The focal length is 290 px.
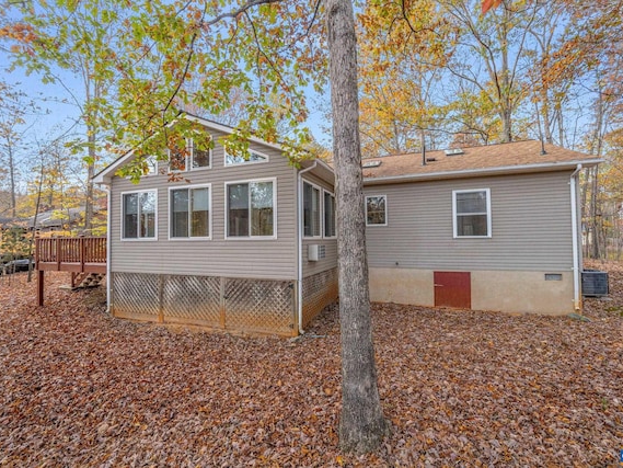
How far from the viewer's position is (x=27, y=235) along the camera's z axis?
1314 cm

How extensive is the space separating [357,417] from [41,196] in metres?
17.3

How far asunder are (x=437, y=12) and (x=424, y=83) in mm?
3137

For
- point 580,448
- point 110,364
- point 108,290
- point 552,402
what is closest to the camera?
point 580,448

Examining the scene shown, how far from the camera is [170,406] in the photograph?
4136mm

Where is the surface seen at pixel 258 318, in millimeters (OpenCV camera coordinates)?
(-1243, 1991, 6780)

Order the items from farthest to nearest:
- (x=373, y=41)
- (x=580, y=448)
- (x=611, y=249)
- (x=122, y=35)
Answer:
1. (x=611, y=249)
2. (x=373, y=41)
3. (x=122, y=35)
4. (x=580, y=448)

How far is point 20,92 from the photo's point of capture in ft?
18.1

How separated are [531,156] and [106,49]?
941 centimetres

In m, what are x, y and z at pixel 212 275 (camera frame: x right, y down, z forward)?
(-2.47, 1.04, 7.19)

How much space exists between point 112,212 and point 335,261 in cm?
683

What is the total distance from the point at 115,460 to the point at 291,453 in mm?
2030

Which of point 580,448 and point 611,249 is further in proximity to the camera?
point 611,249

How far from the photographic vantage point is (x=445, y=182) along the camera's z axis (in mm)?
7929

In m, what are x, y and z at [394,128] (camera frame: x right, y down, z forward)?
(4.79, -6.05, 16.65)

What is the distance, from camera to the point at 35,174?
12848 mm

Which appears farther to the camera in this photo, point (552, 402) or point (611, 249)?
point (611, 249)

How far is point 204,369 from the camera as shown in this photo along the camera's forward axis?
16.8 feet

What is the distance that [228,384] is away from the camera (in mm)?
4576

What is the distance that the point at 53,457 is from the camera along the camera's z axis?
10.9 ft

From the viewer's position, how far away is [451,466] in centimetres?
272

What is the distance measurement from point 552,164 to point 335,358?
6528mm

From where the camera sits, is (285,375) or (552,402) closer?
(552,402)
